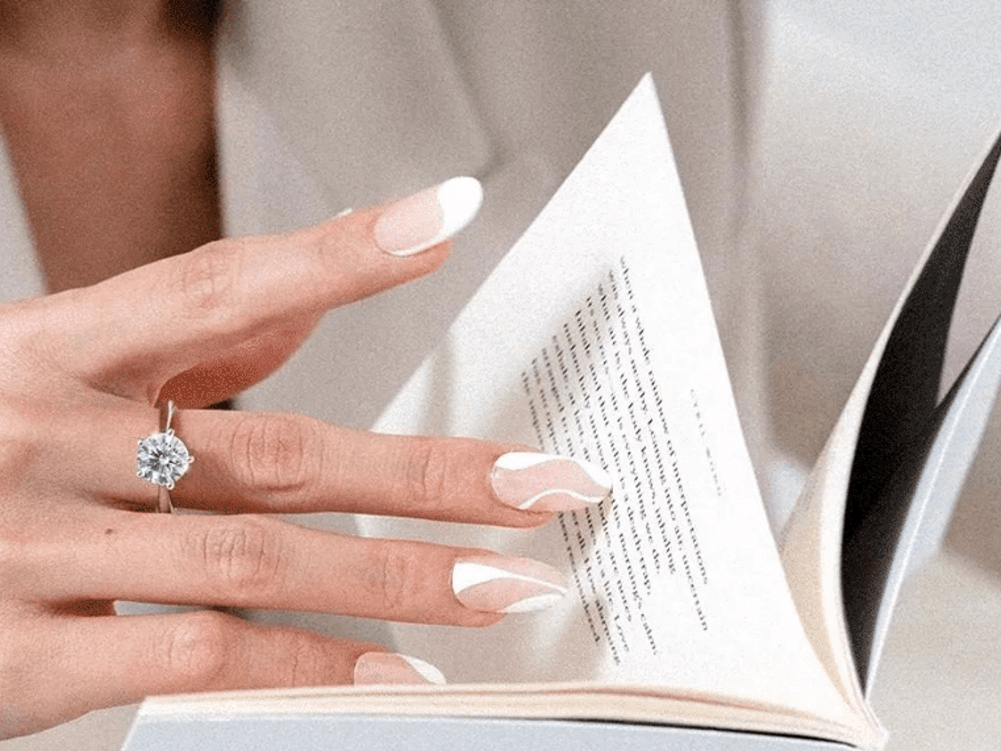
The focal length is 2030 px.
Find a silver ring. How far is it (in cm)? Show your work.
Position in the image: (163, 458)
Edges: (161, 513), (166, 401)
Apparent span = √((166 − 161)² + (513 − 401)²) = 112 px
Real span ≈ 1.8 cm
Distance = focal length × real span / apparent span = 2030 × 1.8 / 112 = 32.6 cm
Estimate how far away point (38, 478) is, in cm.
32.0
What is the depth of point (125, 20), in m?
0.462
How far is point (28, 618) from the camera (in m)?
0.316
